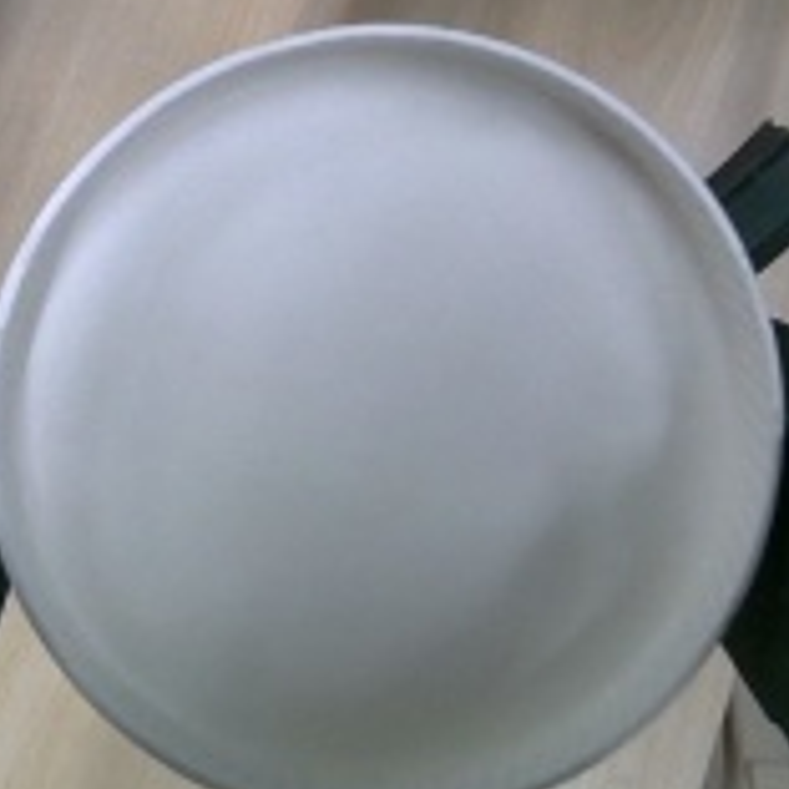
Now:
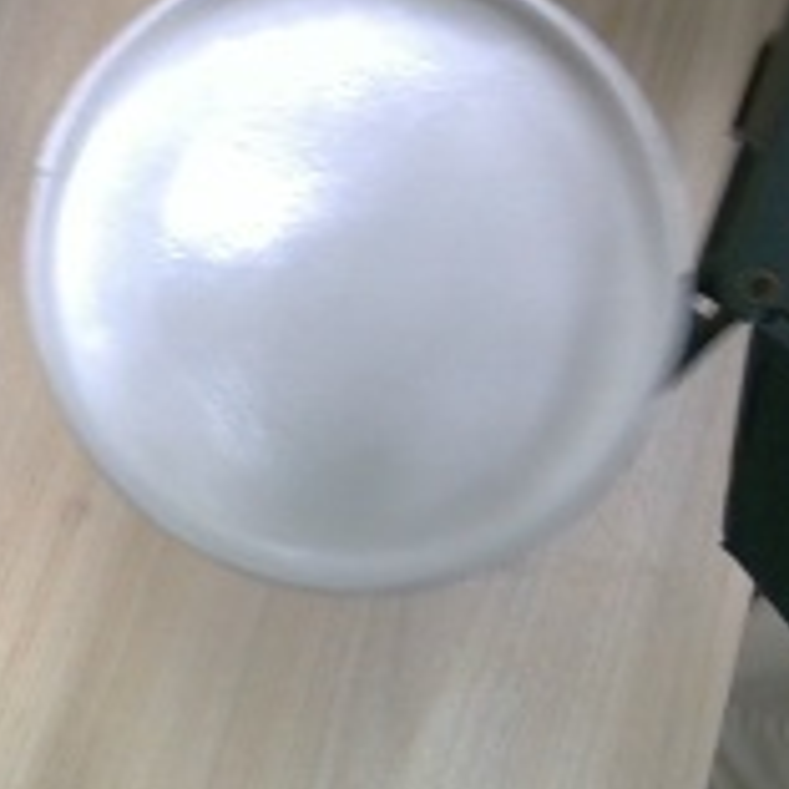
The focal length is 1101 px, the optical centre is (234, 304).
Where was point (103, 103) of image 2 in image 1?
moved
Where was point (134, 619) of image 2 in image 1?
hidden
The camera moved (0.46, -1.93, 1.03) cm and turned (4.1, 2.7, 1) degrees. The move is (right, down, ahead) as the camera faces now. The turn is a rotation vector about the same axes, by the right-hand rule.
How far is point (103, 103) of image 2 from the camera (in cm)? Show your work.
Match in image 1: it moved, so can't triangulate
Depth by eye ≈ 14.2 cm
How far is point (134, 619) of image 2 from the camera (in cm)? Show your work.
Match in image 1: hidden, so can't triangulate
Depth by eye ≈ 21.8 cm
